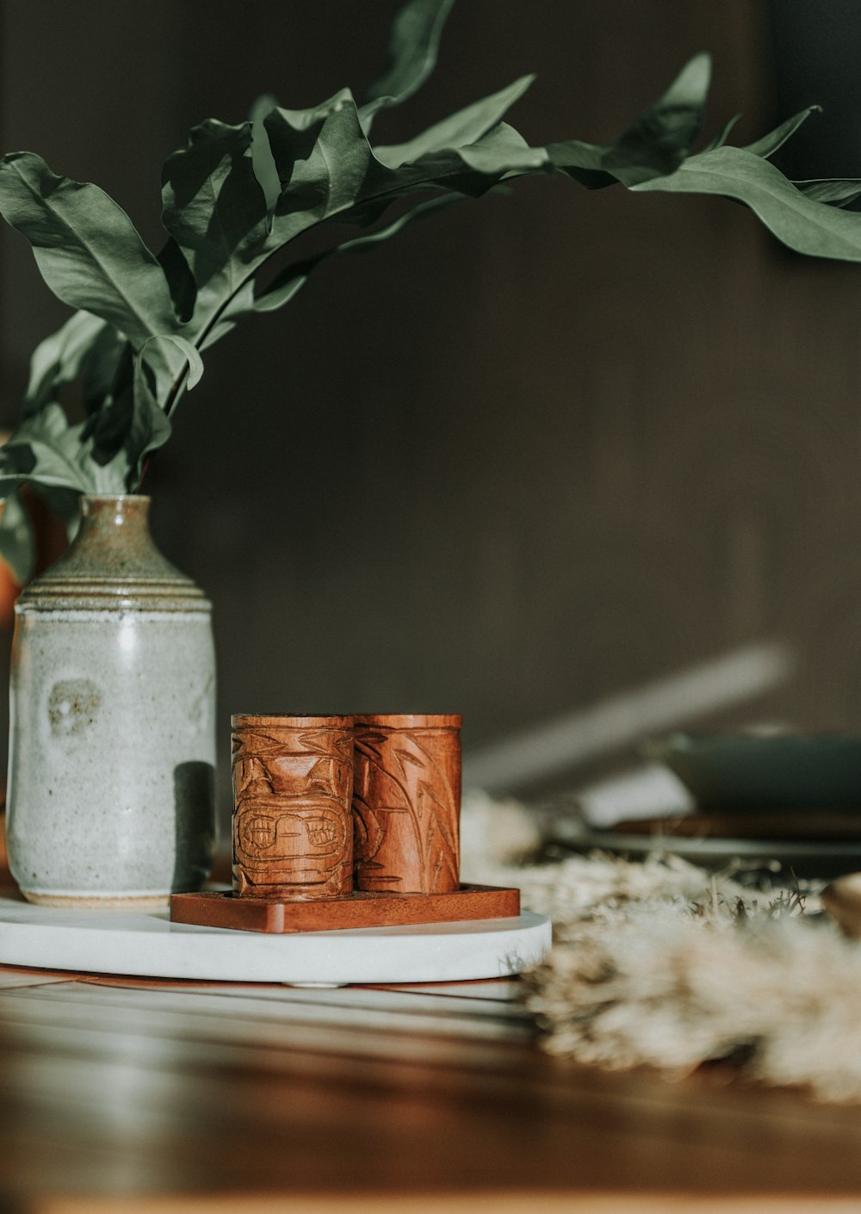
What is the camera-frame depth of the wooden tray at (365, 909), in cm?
71.4
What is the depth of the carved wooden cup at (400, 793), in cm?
74.4
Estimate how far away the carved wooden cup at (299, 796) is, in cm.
71.1
